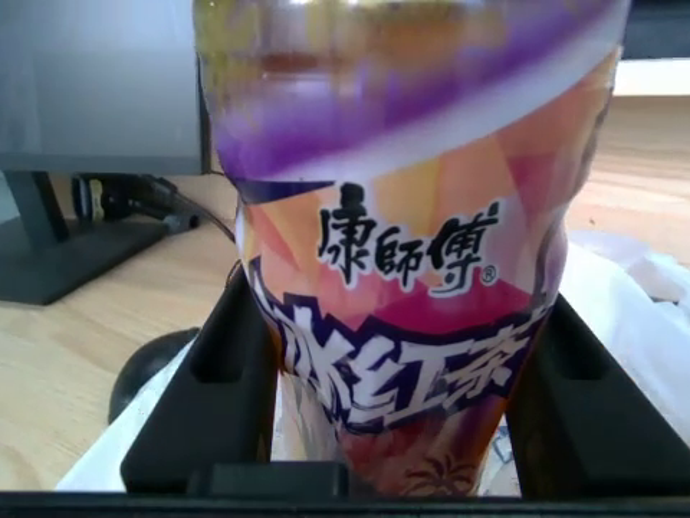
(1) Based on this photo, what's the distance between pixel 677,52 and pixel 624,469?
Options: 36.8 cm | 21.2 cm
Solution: 36.8 cm
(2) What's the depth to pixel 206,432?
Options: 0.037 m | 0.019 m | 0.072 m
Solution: 0.072 m
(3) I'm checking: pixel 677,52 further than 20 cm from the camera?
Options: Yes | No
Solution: Yes
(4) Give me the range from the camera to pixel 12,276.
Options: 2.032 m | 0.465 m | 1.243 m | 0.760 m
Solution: 0.465 m
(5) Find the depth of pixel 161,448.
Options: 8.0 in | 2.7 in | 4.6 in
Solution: 2.7 in
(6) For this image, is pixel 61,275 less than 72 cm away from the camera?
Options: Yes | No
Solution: Yes
